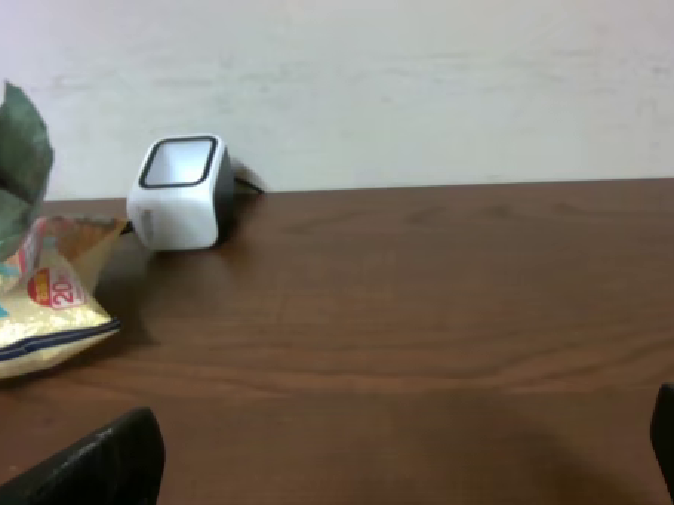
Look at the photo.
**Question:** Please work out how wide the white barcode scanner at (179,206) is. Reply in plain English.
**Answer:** In reality, the white barcode scanner at (179,206) is 101 millimetres wide.

